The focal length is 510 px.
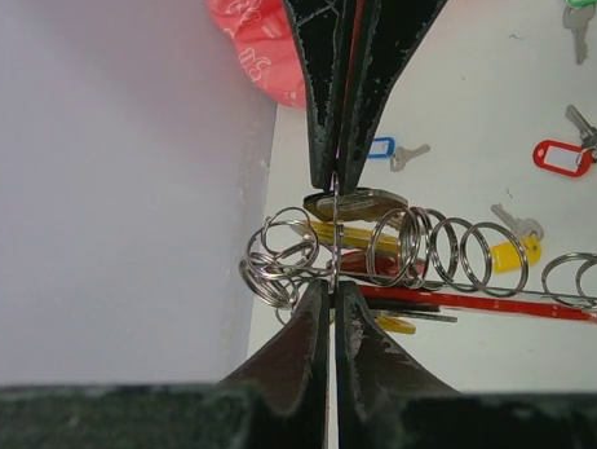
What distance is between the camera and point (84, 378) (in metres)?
0.602

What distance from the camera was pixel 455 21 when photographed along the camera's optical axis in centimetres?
47.5

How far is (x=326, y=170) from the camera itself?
12.8cm

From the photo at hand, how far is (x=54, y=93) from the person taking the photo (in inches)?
23.67

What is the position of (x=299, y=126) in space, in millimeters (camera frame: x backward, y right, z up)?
(-678, 2, 131)

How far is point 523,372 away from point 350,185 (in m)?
0.298

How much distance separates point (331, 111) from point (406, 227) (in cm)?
4.6

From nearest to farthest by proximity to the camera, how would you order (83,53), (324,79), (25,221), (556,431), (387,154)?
(556,431), (324,79), (387,154), (25,221), (83,53)

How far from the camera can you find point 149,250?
653mm

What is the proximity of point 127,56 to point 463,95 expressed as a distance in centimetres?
42.6

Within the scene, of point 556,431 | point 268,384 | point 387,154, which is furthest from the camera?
point 387,154

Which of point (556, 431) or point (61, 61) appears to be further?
point (61, 61)

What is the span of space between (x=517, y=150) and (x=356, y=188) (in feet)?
1.019

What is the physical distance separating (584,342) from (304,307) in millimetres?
289

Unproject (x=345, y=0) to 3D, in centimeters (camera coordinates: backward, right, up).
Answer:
(-9.0, 0.9, 4.0)

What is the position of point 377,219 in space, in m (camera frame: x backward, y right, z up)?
(-0.144, 0.023, 0.001)

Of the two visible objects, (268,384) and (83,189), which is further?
(83,189)

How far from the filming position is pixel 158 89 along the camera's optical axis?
0.671 meters

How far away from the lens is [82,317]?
605mm

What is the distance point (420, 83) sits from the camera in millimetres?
501

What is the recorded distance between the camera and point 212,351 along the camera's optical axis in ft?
2.276

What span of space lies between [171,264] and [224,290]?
84mm

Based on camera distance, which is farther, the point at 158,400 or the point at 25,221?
the point at 25,221
